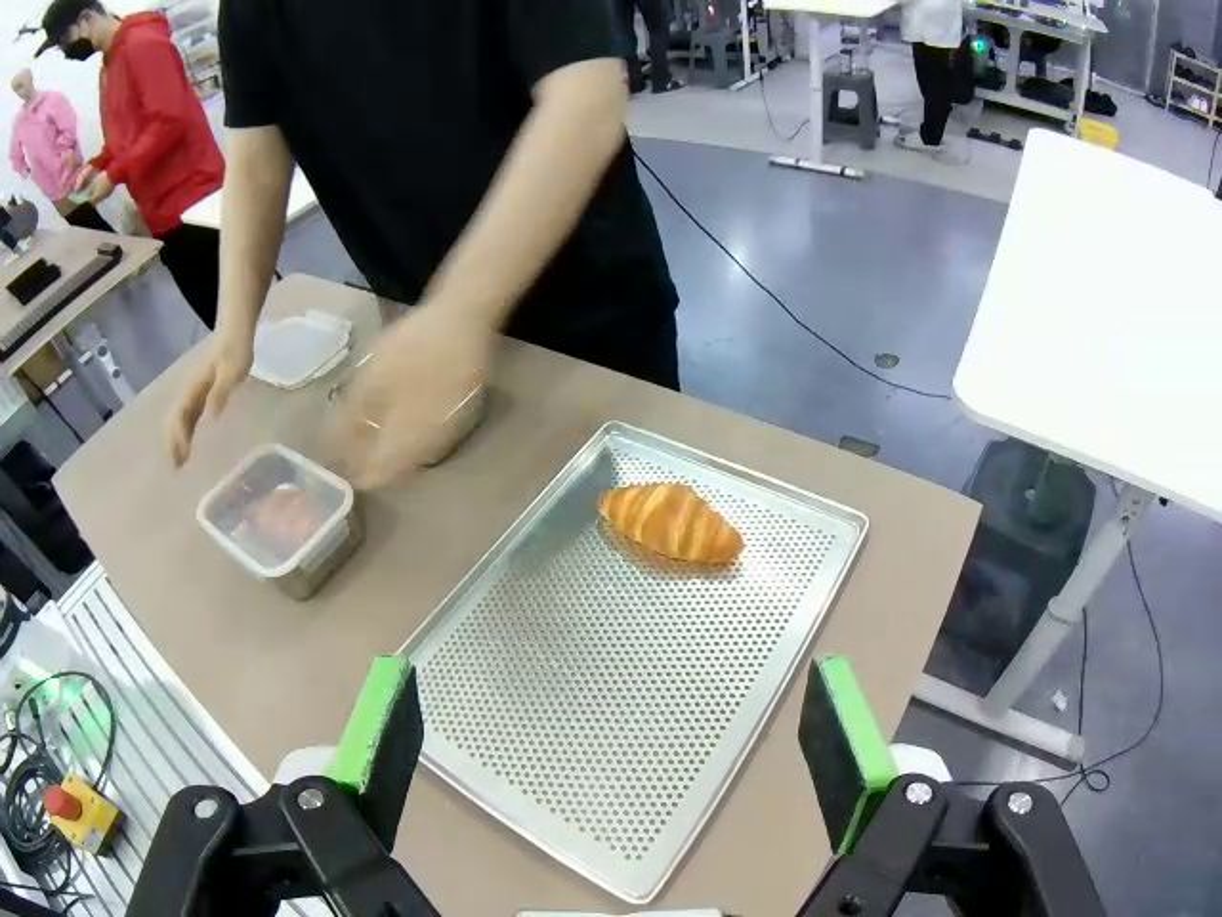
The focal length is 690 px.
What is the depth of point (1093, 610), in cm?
138.9
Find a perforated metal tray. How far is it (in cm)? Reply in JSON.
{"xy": [604, 679], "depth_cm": 56.8}
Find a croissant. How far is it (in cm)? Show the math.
Pixel: (663, 516)
Edge pixels: (611, 489), (739, 553)
Span in the image = sqrt((739 - 611)^2 + (553 - 489)^2) = 143 px
True span ≈ 13.7 cm
Distance = focal length * true span / span in the image = 690 * 13.7 / 143 = 66.1 cm
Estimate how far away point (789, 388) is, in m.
2.081
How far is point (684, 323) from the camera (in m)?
2.367
